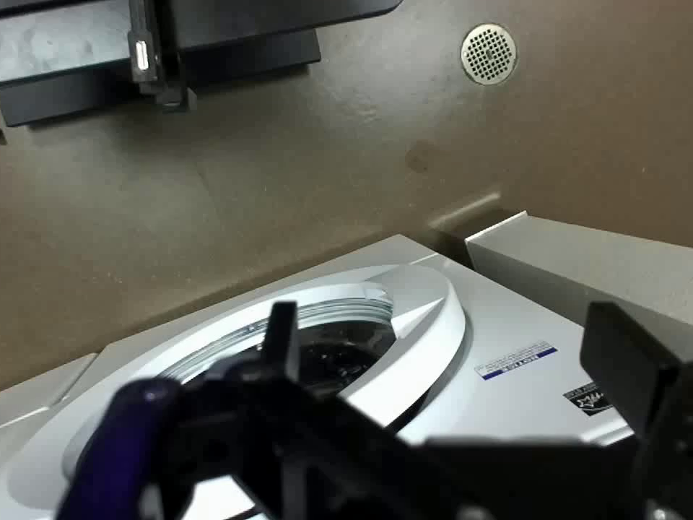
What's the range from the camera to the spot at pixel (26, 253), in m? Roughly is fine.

Roughly 1.10 metres

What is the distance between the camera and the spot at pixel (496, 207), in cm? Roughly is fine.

Roughly 124 centimetres

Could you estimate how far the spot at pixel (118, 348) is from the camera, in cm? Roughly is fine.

Roughly 110 centimetres

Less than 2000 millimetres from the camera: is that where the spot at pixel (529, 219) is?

Yes

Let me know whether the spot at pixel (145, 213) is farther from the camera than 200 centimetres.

No

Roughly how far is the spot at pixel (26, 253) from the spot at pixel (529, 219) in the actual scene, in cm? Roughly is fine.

Roughly 105 centimetres

